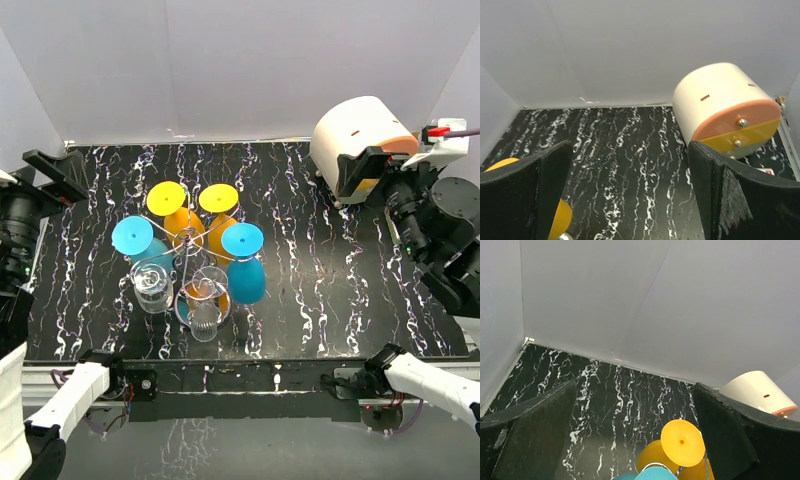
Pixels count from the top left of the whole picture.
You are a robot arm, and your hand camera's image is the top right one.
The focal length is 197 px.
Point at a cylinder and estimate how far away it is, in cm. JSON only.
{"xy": [720, 105], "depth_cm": 42.6}
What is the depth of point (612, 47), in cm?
68.2
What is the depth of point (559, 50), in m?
0.722
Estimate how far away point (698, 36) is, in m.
0.611
